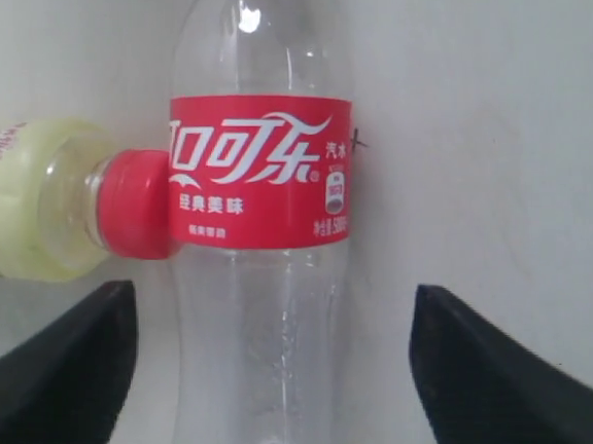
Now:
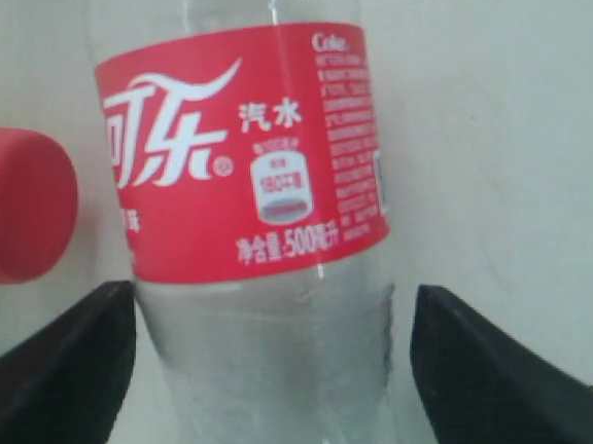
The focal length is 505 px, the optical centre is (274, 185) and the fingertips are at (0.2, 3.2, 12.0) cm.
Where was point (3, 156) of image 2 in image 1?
[156, 170]
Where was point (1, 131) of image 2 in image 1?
[152, 151]
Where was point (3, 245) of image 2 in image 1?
[156, 232]
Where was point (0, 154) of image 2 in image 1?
[154, 168]
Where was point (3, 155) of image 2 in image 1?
[156, 169]
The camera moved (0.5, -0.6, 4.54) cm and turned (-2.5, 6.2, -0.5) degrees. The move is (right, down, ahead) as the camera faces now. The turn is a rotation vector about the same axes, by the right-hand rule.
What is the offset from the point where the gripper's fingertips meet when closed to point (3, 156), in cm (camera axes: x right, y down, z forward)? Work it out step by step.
Match in image 1: (156, 170)
Lens distortion: small
Corrected for the turn = (156, 170) rotated by (2.5, -6.2, 0.5) degrees = (97, 146)
Disparity in x = 97 − 3 = 94 px
Pixels from centre = 97 − 274 = -177 px
Depth = (focal length × move right − pixels from centre × move ahead) ÷ disparity = (505 × 0.5 − (-177) × 4.54) ÷ 94 = (252.5 − (-803.58)) ÷ 94 = 1056.08 ÷ 94 = 11.2 cm
Right of the camera = (x − centre x) × depth ÷ focal length = (3 − 274) × 11.2 ÷ 505 = -6.0 cm
Down from the camera = (y − centre y) × depth ÷ focal length = (156 − 185) × 11.2 ÷ 505 = -0.6 cm
Offset = (right, down, depth) − fingertips = (-6.0, -0.6, 11.2) − (0.2, 3.2, 12.0) = (-6.2, -3.8, -0.8) cm
Between the fingers? no
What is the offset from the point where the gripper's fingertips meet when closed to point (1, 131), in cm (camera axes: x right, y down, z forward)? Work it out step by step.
Match in image 1: (152, 151)
Lens distortion: small
Corrected for the turn = (152, 151) rotated by (2.5, -6.2, 0.5) degrees = (92, 126)
Disparity in x = 92 − 1 = 91 px
Pixels from centre = 92 − 274 = -182 px
Depth = (focal length × move right − pixels from centre × move ahead) ÷ disparity = (505 × 0.5 − (-182) × 4.54) ÷ 91 = (252.5 − (-826.28)) ÷ 91 = 1078.78 ÷ 91 = 11.9 cm
Right of the camera = (x − centre x) × depth ÷ focal length = (1 − 274) × 11.9 ÷ 505 = -6.4 cm
Down from the camera = (y − centre y) × depth ÷ focal length = (131 − 185) × 11.9 ÷ 505 = -1.3 cm
Offset = (right, down, depth) − fingertips = (-6.4, -1.3, 11.9) − (0.2, 3.2, 12.0) = (-6.6, -4.5, -0.1) cm
Between the fingers? no
